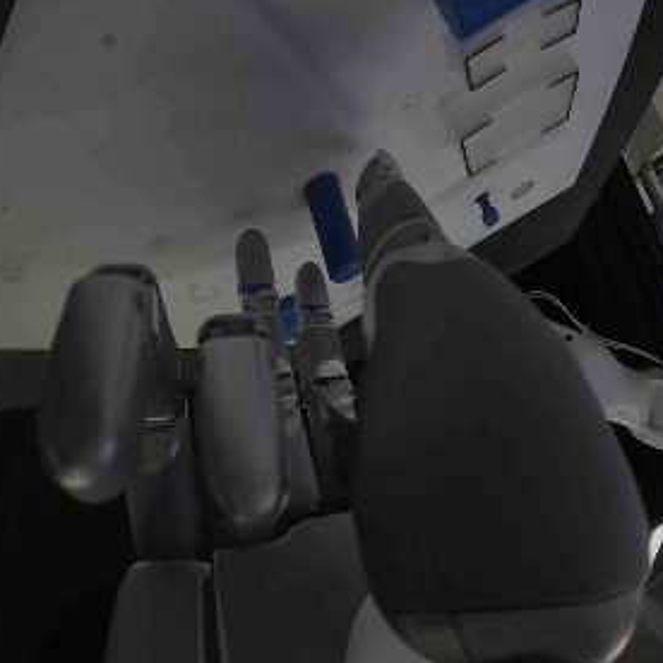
How far is the spot at pixel <200, 275> from me, looking through this camera?

about 176 mm

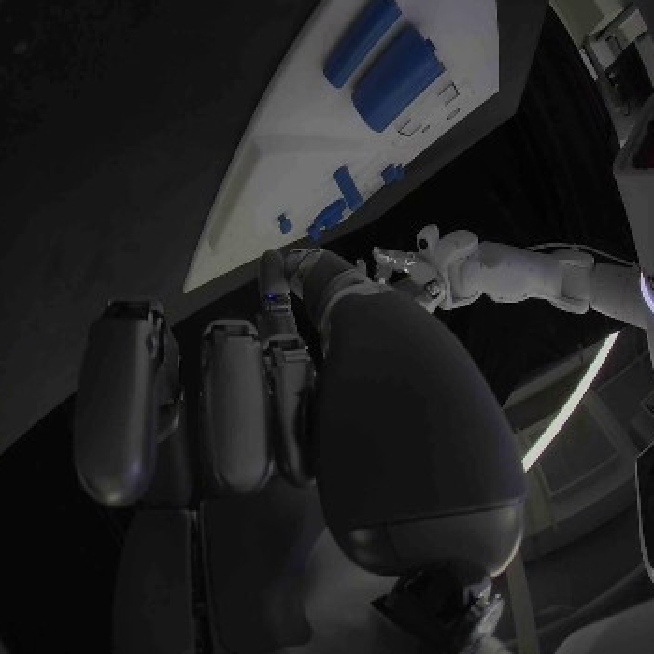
How far is the spot at pixel <251, 223> from me, looking through this camera?

about 207 mm

